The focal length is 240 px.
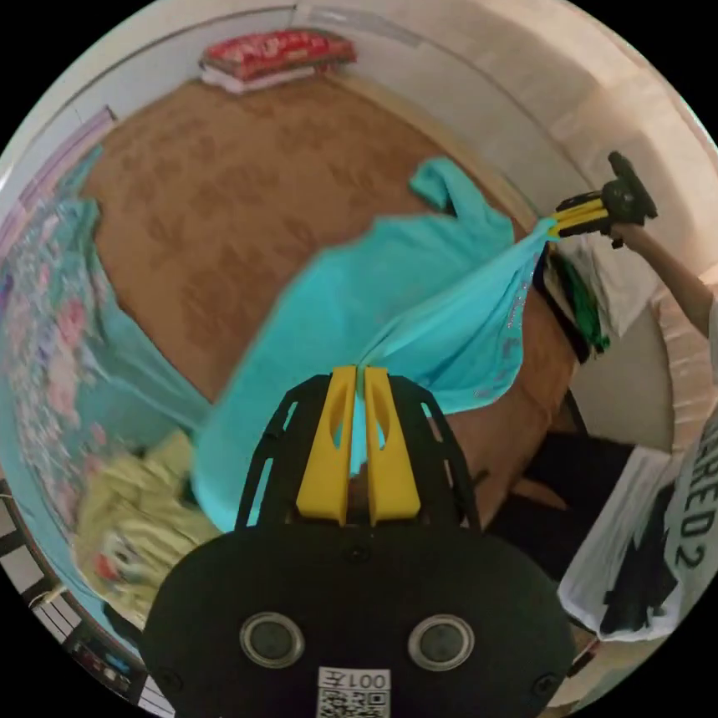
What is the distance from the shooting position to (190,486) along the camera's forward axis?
0.940ft

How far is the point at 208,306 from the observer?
34.4 cm

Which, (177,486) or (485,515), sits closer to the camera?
(177,486)

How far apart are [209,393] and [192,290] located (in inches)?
7.05

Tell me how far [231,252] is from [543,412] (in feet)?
2.446

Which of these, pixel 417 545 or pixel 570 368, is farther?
pixel 570 368

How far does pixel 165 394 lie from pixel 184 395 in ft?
0.123

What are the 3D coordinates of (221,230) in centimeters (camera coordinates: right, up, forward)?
(-25.6, 24.1, 36.0)

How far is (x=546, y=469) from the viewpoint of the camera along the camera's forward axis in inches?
15.62

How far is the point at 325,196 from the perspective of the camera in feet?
1.335

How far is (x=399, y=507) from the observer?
0.196ft

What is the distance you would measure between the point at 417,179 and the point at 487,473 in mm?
661

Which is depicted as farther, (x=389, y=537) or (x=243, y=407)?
(x=243, y=407)

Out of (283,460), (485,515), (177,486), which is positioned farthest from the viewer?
(485,515)

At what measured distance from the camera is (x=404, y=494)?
0.063m

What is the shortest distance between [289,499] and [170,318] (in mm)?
416

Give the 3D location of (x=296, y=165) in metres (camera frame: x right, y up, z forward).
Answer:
(-0.140, 0.424, 0.407)

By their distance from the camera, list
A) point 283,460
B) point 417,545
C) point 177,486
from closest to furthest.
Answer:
point 417,545 < point 283,460 < point 177,486

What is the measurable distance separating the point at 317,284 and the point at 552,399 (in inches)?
23.73

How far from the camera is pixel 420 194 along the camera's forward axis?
44.7cm

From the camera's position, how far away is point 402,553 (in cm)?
4.3

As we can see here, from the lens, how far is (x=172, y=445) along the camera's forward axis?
0.933ft

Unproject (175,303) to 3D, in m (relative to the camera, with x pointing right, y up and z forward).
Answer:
(-0.316, 0.098, 0.330)
